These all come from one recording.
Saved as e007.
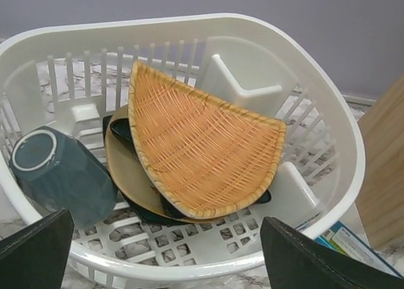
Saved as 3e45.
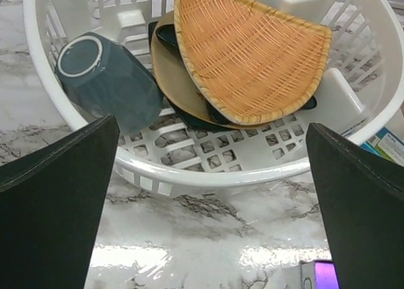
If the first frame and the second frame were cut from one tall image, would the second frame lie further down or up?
down
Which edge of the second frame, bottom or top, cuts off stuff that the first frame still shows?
top
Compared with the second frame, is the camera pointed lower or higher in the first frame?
higher
